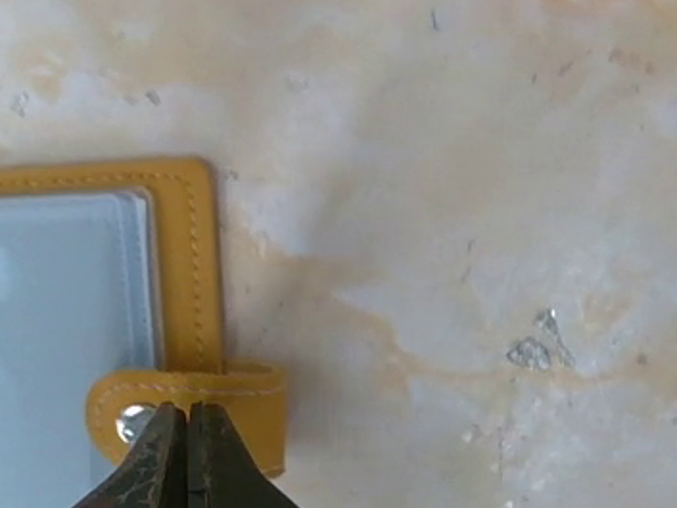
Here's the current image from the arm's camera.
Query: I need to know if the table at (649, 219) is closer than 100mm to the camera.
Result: No
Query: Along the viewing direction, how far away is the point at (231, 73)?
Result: 163mm, roughly.
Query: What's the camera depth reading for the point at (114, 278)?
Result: Roughly 167mm from the viewpoint.
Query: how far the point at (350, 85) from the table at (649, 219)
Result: I get 61mm.
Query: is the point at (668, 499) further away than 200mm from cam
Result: No
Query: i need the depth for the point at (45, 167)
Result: About 167mm.
